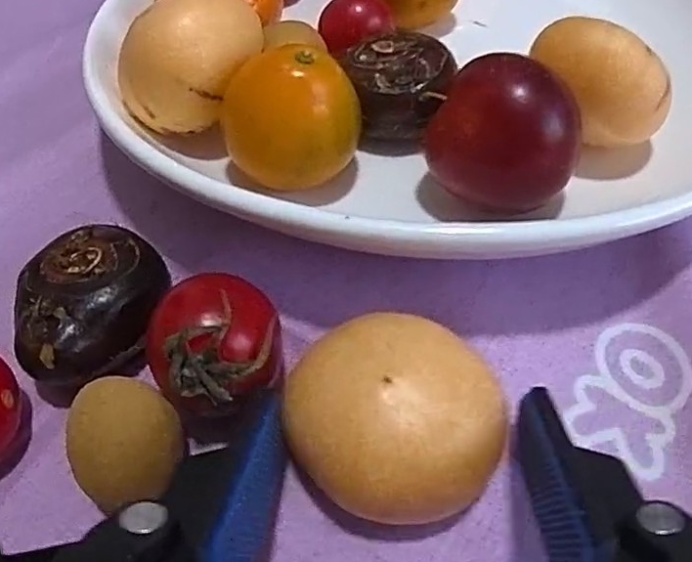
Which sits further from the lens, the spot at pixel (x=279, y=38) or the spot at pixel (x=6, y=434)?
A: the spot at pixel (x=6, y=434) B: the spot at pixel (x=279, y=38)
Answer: B: the spot at pixel (x=279, y=38)
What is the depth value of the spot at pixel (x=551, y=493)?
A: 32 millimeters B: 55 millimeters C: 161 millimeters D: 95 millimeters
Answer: D: 95 millimeters
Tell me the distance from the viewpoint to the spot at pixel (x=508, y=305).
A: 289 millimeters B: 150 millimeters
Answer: B: 150 millimeters
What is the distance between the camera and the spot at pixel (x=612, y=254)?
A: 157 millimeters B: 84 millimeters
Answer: A: 157 millimeters
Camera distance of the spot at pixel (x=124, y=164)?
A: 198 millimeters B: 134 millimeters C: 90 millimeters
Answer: A: 198 millimeters
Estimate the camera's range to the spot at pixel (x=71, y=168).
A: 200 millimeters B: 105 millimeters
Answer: A: 200 millimeters
